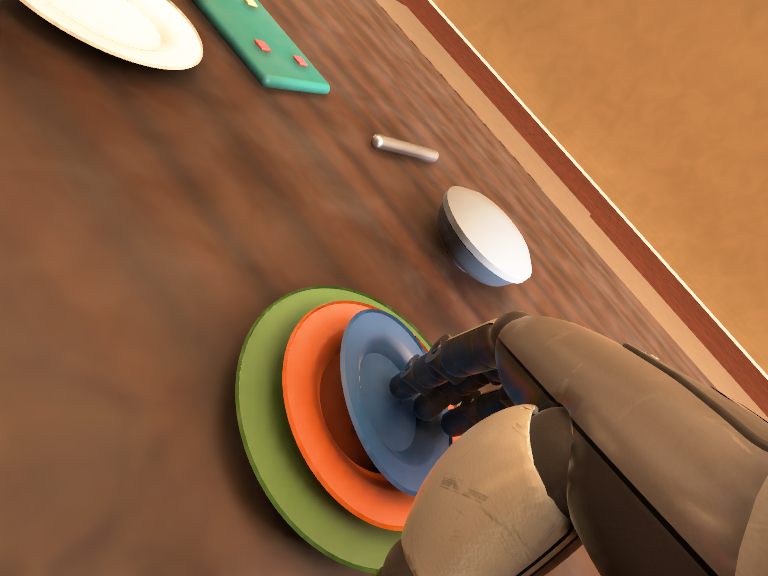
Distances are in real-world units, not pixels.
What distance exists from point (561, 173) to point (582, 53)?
107.62 inches

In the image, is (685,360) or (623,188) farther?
(623,188)

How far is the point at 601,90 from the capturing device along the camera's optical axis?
22.742ft

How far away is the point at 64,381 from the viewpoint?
0.125 m

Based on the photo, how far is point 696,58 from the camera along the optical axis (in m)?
6.252

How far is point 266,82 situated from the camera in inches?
11.80

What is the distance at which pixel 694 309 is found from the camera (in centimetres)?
615.0

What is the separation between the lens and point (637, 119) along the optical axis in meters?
6.818

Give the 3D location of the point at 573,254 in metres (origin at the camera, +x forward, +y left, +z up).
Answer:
(0.583, -0.262, 0.046)

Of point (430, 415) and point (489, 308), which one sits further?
point (489, 308)

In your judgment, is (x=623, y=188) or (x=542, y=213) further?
(x=623, y=188)

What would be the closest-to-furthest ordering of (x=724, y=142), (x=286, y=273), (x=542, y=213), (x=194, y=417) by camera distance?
1. (x=194, y=417)
2. (x=286, y=273)
3. (x=542, y=213)
4. (x=724, y=142)

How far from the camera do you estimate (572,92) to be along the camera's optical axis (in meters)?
7.136

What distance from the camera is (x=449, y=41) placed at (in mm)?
6213

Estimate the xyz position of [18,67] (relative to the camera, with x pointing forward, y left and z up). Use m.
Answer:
(0.180, 0.156, 0.094)

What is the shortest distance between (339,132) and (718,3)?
8.341 m

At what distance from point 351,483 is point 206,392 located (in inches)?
2.37

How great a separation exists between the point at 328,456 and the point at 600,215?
639.0cm

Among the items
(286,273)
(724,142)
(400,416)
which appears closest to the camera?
(400,416)

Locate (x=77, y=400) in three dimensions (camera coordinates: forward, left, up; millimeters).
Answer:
(125, 91, -33)

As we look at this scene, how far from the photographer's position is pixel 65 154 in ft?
0.558

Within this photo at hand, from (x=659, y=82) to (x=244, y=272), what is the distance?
27.308 feet

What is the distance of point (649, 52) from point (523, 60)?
74.58 inches
